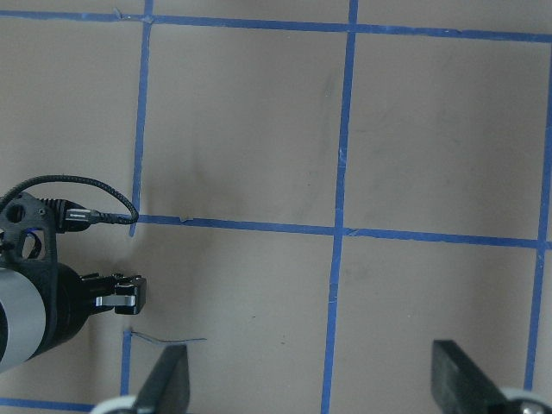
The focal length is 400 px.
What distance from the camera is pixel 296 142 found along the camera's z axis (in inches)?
18.78

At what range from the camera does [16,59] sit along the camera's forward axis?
487 millimetres

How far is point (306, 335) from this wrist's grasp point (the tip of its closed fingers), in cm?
33.7

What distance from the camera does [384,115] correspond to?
0.472 metres

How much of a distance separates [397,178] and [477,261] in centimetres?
13.7

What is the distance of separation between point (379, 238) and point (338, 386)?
0.186 meters

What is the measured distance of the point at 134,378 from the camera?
1.611 feet

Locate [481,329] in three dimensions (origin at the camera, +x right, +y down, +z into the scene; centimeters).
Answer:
(24.2, 14.5, 47.5)

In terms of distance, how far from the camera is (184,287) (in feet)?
1.595

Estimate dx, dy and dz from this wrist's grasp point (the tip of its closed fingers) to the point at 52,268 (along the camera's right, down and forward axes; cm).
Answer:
(-19.4, -0.8, 16.3)

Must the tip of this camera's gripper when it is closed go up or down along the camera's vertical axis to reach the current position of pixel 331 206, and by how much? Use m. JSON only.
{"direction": "up", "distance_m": 0.058}

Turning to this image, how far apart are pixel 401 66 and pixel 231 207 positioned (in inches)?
10.23

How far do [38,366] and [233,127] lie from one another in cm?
38.2

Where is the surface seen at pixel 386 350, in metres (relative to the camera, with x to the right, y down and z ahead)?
(0.130, 0.172, 0.479)

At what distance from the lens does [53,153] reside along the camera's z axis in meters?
0.488

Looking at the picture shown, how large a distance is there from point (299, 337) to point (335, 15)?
38.5cm

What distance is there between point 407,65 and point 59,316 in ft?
1.450

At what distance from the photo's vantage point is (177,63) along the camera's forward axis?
1.574 ft

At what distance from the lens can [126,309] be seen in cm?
41.4

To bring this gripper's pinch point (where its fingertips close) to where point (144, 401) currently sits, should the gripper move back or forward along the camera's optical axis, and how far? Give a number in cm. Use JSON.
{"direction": "back", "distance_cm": 5.0}

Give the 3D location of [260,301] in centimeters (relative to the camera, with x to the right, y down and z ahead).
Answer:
(-2.0, 11.4, 48.3)

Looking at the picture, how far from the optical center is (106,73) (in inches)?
19.02
